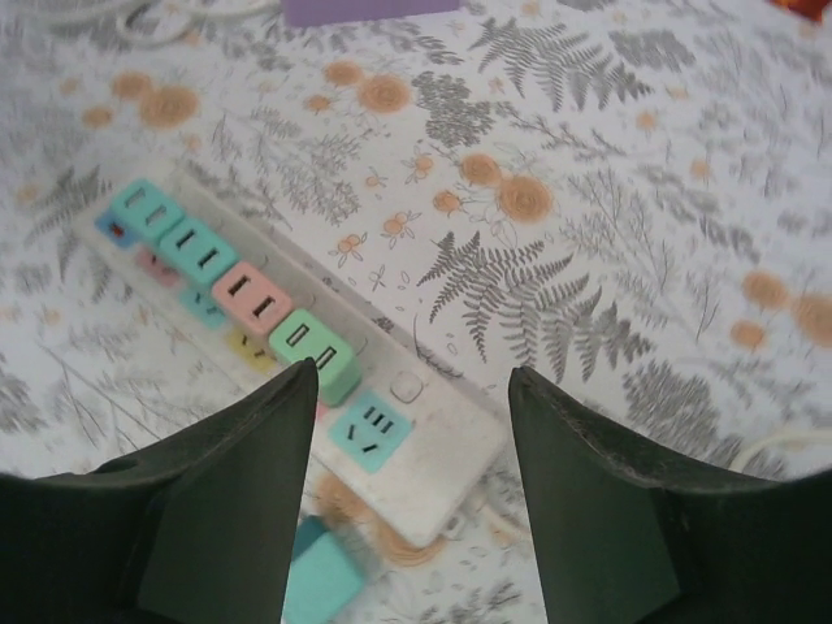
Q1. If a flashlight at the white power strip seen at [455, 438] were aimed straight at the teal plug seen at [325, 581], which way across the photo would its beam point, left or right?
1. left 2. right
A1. 1. left

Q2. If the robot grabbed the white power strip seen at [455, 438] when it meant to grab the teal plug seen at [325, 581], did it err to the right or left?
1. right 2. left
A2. 1. right

